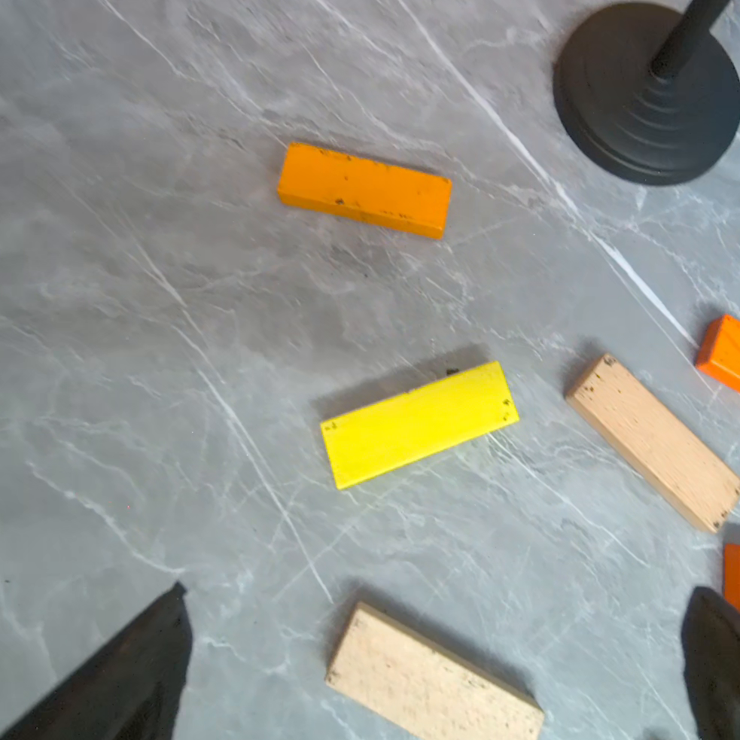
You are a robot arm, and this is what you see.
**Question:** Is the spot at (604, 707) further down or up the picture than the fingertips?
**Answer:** Down.

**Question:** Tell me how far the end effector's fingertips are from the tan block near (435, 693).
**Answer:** 14 centimetres.

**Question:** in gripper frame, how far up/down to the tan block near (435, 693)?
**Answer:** Down: 13 centimetres.

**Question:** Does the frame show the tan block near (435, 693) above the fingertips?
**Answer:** No.

